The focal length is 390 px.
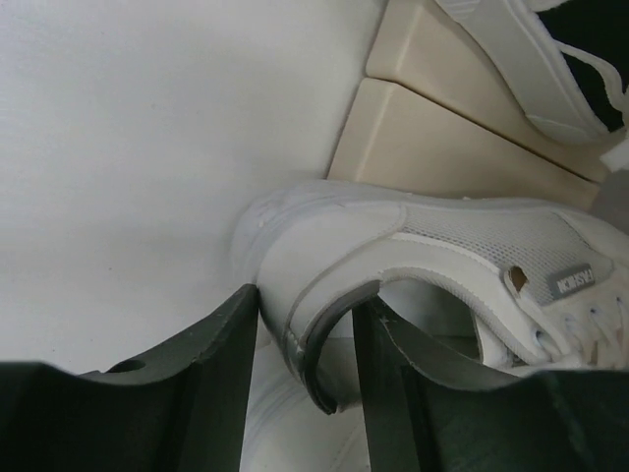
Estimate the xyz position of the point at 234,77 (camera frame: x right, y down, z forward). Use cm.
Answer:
(-3.3, -6.7, 15.9)

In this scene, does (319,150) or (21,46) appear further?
(319,150)

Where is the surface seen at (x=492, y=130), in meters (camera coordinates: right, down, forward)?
(0.100, -0.061, 0.215)

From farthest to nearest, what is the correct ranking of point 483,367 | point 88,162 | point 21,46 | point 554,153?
point 554,153, point 88,162, point 21,46, point 483,367

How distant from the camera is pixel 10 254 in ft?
0.480

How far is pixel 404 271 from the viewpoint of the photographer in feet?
0.388

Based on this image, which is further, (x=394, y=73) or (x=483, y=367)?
(x=394, y=73)

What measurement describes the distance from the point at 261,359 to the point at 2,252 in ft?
0.372

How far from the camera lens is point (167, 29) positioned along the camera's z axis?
14.1cm

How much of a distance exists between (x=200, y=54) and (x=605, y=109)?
191 mm

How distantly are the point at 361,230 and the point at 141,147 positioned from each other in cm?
9.5

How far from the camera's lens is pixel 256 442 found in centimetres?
15.9

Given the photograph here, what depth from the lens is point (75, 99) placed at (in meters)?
0.136

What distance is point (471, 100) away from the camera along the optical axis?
0.195m

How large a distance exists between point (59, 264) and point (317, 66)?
0.140 m

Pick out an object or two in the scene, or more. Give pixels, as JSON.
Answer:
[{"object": "white lace-up", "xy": [423, 247]}]

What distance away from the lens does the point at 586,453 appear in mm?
30

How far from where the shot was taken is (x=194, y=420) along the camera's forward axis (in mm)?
67
